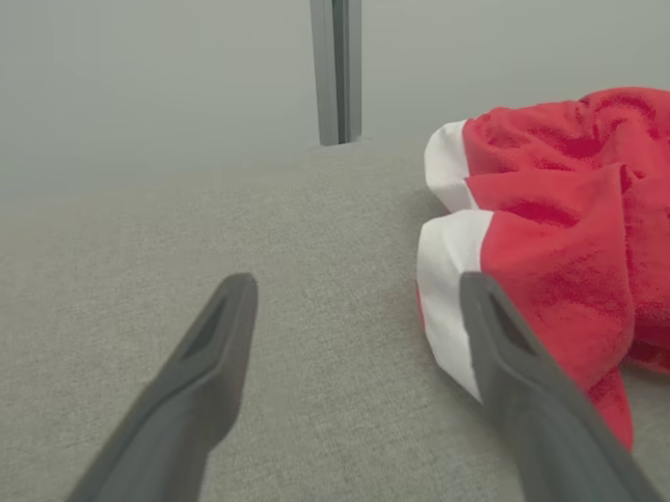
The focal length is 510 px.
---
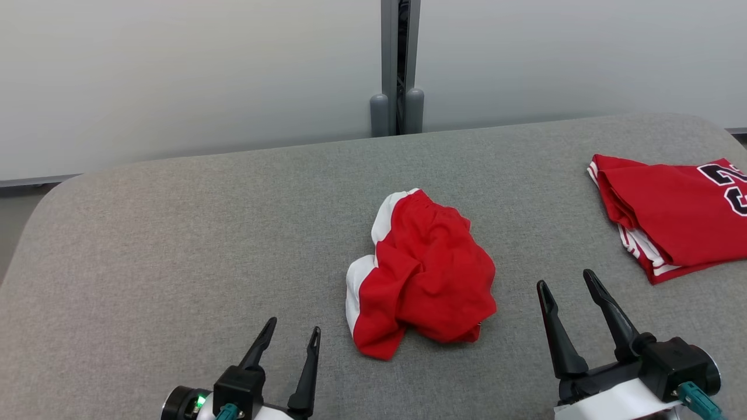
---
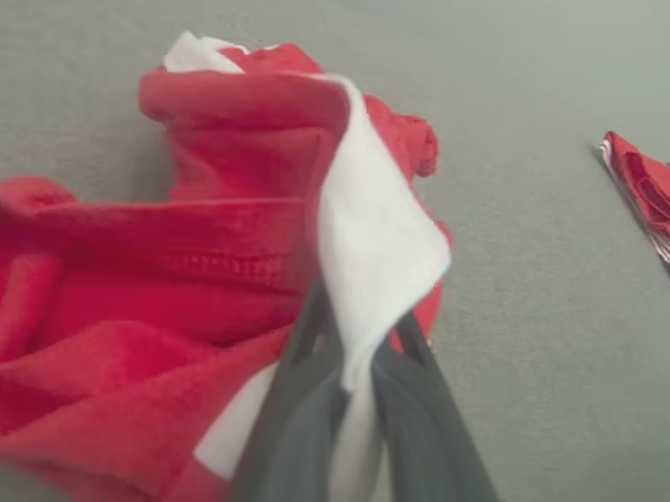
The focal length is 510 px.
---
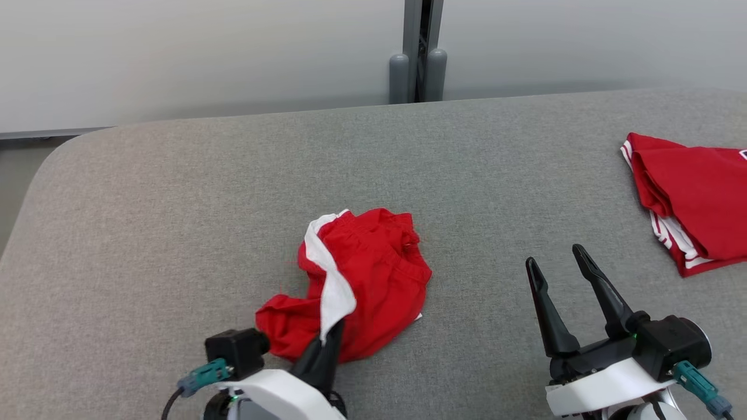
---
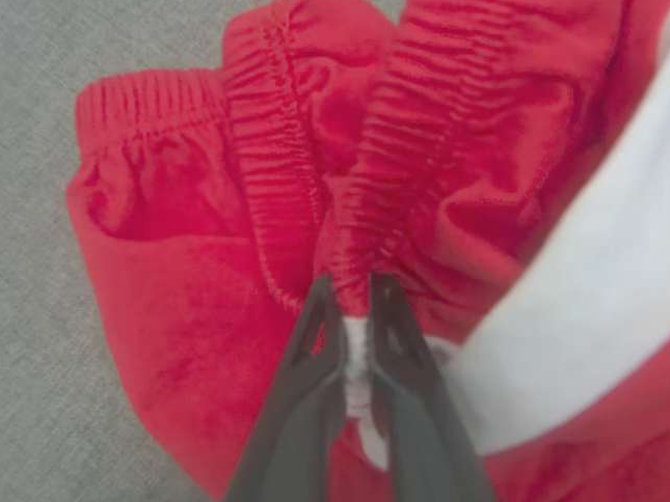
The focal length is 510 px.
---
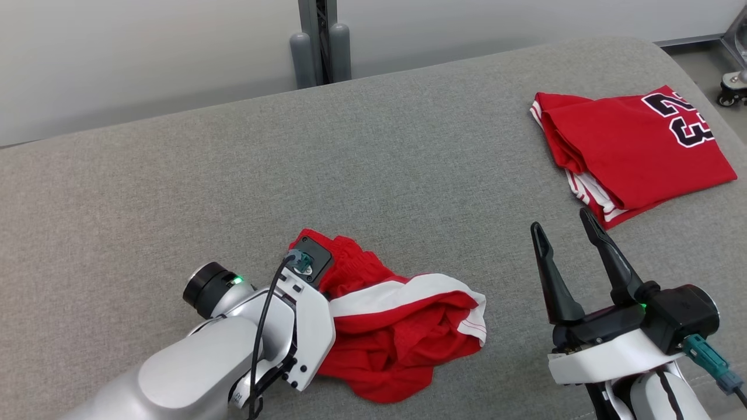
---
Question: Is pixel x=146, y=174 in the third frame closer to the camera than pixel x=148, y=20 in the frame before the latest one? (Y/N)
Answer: N.

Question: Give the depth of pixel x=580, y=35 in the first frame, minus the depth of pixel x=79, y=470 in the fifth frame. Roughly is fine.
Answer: 66cm.

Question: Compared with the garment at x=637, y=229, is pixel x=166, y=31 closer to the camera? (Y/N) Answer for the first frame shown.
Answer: N.

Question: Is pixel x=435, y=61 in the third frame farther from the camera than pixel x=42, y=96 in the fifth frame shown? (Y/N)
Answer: Y.

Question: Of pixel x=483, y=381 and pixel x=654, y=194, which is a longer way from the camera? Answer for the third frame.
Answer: Pixel x=654, y=194.

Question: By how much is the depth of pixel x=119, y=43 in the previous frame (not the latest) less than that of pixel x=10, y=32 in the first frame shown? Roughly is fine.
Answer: 44cm.

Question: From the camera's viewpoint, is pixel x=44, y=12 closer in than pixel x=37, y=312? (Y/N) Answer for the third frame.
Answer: N.

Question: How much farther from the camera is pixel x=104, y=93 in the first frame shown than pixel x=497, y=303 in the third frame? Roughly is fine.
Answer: 38cm.

